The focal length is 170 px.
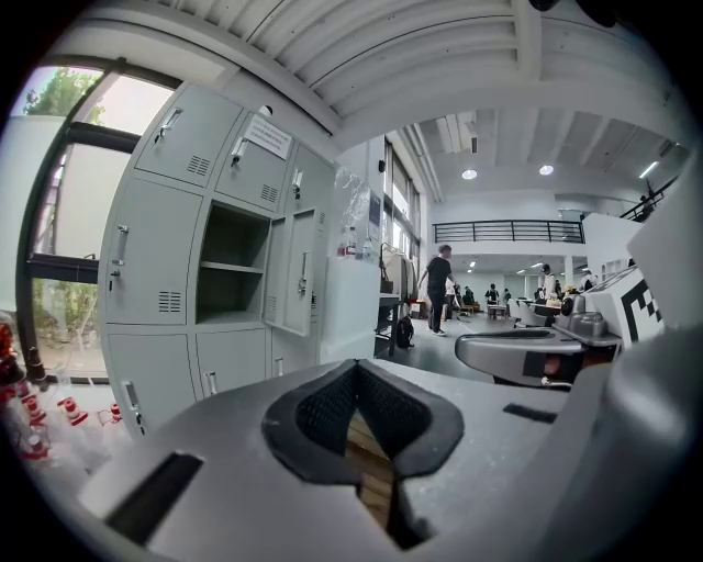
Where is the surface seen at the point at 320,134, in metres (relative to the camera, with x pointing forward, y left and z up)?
(1.344, 0.329, 1.474)

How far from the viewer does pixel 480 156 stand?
12.040 ft

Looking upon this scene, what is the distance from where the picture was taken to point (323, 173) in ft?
2.750

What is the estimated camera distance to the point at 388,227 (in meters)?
3.324

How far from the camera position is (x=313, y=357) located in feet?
2.741

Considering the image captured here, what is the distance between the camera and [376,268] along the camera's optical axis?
1.232 meters

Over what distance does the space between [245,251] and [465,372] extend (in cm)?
233.4

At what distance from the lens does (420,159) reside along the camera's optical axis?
164.29 inches

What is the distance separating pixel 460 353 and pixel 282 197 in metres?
0.793

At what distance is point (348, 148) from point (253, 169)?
1543mm

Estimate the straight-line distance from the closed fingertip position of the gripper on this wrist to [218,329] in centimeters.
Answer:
60.2

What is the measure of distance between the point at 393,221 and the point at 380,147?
1.537 m

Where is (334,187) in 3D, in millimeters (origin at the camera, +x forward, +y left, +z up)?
(918, 110, 559)

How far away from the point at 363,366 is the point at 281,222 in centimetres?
64.5

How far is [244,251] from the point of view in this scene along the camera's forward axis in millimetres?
836

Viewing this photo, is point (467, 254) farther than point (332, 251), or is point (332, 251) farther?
point (467, 254)

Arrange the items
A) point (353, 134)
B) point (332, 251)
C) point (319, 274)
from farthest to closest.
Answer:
point (353, 134) → point (332, 251) → point (319, 274)

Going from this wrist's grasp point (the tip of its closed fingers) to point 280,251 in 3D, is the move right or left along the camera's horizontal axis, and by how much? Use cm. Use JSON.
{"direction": "left", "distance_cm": 27.7}

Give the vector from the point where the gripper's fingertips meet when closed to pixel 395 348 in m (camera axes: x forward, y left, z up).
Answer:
(2.119, -0.608, -0.928)

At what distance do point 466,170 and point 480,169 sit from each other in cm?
50.2

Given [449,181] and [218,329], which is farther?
[449,181]

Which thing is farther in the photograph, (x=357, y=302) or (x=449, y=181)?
(x=449, y=181)

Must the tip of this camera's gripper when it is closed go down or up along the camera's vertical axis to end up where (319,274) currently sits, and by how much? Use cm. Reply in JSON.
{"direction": "up", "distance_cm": 8.0}

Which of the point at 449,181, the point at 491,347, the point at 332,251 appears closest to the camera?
the point at 491,347

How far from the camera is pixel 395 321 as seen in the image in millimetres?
1952

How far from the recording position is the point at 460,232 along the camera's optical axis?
560.6 centimetres

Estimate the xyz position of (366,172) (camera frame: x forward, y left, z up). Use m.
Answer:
(2.057, -0.187, 1.483)
